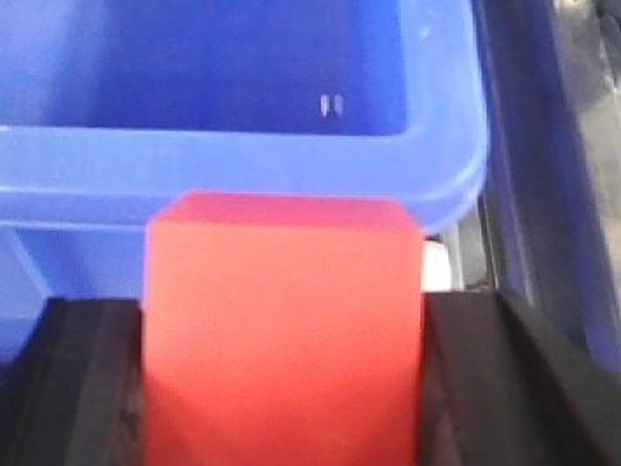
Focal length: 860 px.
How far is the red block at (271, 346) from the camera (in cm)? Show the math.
Actual size ≈ 3.2 cm
Opposite edges: (142, 341), (421, 353)
Size in pixels = √((421 − 142)² + (353 − 341)²) = 279 px
Distance = focal length × actual size ÷ size in pixels = 860 × 3.2 ÷ 279 = 9.9 cm
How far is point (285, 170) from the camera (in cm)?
18.2
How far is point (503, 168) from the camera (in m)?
0.429
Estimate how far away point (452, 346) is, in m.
0.098
